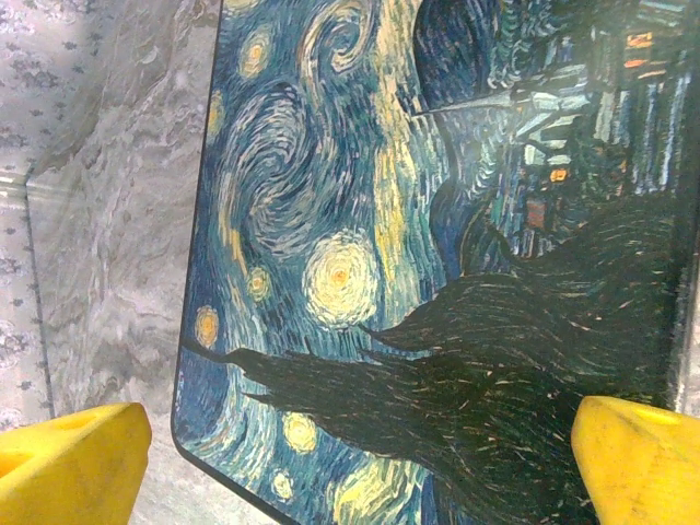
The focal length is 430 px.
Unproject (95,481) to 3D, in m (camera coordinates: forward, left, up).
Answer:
(0.075, 0.046, -0.039)

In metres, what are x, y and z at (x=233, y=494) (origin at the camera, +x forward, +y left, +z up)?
(0.290, 0.083, -0.158)

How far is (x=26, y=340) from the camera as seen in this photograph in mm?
553

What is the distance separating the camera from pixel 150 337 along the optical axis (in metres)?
0.371

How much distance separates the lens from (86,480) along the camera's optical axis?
7.3 centimetres

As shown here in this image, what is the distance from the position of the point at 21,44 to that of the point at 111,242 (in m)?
0.267

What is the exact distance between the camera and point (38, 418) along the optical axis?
1.700ft

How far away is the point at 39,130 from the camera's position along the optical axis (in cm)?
57.9

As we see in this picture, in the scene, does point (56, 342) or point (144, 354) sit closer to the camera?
point (144, 354)

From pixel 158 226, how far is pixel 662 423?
38.3cm

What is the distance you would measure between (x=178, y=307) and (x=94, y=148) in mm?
254

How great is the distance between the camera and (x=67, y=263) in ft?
1.629

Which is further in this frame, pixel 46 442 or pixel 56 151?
pixel 56 151

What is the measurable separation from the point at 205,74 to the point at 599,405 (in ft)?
1.193

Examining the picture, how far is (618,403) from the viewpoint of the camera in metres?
0.084

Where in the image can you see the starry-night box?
(329, 219)

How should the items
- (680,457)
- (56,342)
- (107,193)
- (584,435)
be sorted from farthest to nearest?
(56,342) → (107,193) → (584,435) → (680,457)

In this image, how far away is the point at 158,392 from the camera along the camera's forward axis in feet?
1.171
